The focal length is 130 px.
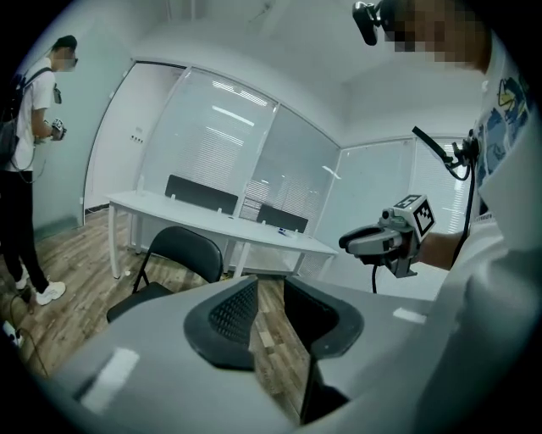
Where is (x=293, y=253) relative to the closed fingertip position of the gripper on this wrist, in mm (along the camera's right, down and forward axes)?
(379, 554, 1884)

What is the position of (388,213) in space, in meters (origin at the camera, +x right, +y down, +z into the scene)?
(0.264, -0.005, 0.223)

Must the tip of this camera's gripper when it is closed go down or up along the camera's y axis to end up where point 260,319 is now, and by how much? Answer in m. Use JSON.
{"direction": "down", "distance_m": 0.937}

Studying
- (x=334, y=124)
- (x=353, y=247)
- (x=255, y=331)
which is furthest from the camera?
(x=334, y=124)

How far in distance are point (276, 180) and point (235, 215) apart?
66.7 cm

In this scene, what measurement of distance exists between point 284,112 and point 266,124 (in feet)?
1.134

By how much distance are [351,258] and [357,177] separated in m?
1.076

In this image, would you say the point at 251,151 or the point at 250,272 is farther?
the point at 250,272

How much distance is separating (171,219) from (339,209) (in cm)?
190.4

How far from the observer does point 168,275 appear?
1.085 m

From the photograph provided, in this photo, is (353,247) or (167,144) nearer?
(353,247)

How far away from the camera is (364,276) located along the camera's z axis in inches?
44.73

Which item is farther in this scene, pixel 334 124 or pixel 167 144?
pixel 334 124

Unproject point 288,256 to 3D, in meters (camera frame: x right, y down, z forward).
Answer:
(0.304, 0.661, 1.988)

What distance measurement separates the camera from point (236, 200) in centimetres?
144.6

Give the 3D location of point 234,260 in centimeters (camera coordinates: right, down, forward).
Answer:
(-46.5, 59.6, 159.4)

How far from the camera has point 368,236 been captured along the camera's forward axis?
0.651 feet

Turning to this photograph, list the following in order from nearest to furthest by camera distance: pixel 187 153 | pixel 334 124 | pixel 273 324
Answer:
pixel 273 324, pixel 187 153, pixel 334 124

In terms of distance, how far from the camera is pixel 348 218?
4.975ft

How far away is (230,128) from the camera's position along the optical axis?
4.132 ft

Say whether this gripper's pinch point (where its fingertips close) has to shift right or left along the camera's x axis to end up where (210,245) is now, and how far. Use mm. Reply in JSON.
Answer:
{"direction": "left", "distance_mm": 309}

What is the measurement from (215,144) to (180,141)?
1.269 ft

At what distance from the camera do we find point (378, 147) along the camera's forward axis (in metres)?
1.248

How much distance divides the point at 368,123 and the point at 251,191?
2072mm

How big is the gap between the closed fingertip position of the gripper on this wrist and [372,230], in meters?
0.248

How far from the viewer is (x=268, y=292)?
145.2 cm

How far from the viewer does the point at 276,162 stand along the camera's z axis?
153.6 cm
